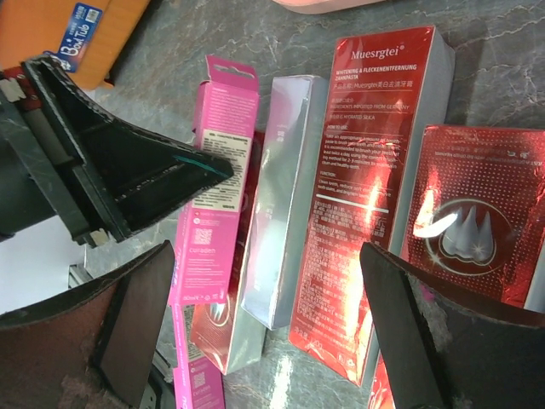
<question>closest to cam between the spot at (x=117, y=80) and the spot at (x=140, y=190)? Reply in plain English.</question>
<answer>Comparing how far the spot at (x=117, y=80) and the spot at (x=140, y=190) are from the camera, the nearer is the spot at (x=140, y=190).</answer>
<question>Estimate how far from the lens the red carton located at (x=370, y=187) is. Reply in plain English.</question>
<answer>The distance between the lens and the red carton located at (x=370, y=187) is 7.0in.</answer>
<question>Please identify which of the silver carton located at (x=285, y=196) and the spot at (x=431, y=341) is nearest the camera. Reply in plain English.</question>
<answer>For the silver carton located at (x=285, y=196) versus the spot at (x=431, y=341), closer to the camera is the spot at (x=431, y=341).</answer>
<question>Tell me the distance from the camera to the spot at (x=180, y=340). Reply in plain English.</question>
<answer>The distance between the lens and the spot at (x=180, y=340) is 12.6in.</answer>
